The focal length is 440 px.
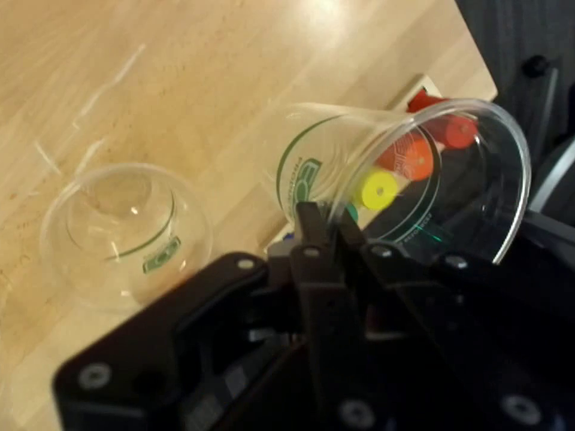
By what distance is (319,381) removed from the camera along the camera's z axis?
7.3cm

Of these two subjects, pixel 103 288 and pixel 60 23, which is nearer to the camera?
pixel 60 23

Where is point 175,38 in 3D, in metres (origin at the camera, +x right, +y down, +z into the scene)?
(-0.081, -0.129, 0.315)

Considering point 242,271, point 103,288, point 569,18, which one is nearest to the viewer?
point 242,271

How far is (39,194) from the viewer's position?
311 millimetres

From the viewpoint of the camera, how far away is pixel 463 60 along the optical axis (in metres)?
0.416

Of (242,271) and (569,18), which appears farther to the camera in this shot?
(569,18)

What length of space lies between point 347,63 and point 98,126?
0.206 meters

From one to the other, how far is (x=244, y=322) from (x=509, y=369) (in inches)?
2.59

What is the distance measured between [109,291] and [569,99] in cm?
206.3

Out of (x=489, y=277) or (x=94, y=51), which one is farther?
(x=94, y=51)

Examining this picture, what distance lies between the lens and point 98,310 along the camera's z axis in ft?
1.170

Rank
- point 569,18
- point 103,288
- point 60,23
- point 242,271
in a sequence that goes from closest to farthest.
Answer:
point 242,271 → point 60,23 → point 103,288 → point 569,18

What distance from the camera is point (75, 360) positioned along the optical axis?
82mm

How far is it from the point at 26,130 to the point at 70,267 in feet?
0.360

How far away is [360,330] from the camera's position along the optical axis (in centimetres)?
9.0

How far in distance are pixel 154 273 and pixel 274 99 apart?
0.578 ft

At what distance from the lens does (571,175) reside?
4.882ft

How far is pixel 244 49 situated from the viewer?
1.101 feet

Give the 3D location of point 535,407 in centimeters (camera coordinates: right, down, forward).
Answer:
(3.8, 3.0, 7.1)

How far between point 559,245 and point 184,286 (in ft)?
5.190

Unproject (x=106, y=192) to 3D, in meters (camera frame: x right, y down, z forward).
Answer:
(-0.139, -0.018, 0.329)

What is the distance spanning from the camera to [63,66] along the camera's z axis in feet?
0.958
